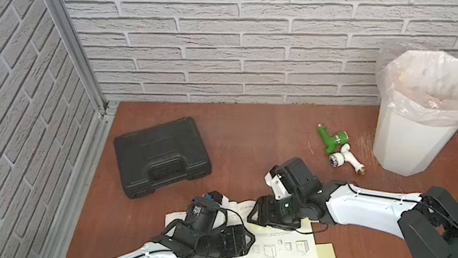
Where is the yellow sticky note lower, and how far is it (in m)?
(326, 252), 0.909 m
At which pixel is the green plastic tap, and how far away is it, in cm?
(332, 144), 111.3 cm
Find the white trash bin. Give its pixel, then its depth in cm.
(417, 113), 84.5 cm
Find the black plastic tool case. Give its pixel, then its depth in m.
(148, 159), 1.023 m
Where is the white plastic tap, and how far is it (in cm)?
(337, 159), 105.2 cm
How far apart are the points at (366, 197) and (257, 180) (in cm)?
45.4
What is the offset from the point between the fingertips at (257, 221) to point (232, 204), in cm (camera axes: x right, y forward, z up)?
-6.4, 4.1, 3.6
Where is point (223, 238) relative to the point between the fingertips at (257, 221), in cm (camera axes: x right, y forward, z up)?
-6.8, -13.2, -0.9
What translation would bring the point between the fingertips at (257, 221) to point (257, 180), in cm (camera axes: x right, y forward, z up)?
-0.1, 11.9, 8.9
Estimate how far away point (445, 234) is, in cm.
56.8
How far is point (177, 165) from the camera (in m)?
1.02
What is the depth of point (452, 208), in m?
0.55
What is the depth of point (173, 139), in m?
1.07
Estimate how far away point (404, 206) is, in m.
0.57
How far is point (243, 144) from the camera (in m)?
1.13
